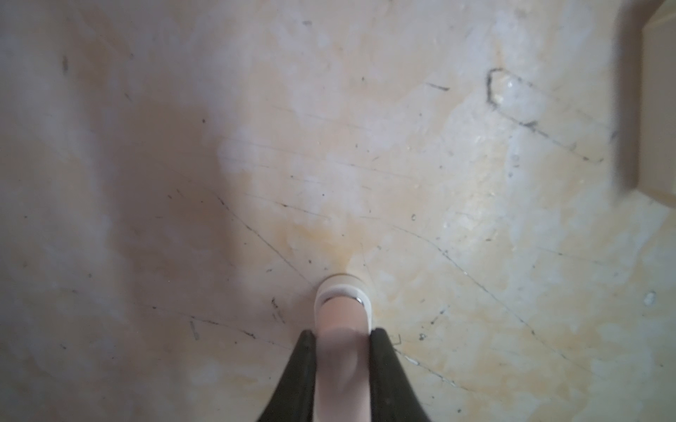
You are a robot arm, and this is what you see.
**Question:** The surface at <73, 98> — depth in cm?
**Answer:** 9.7

**Question:** Give me the depth of the surface at <418, 377>. Report lengths in cm.
**Answer:** 13.7

**Question:** Would the surface at <558, 392> be more than 5.6cm from the camera in this shot? Yes or no?
**Answer:** Yes

**Question:** Judge whether the surface at <625, 68> lies more than 15cm away from the camera. Yes or no?
**Answer:** No

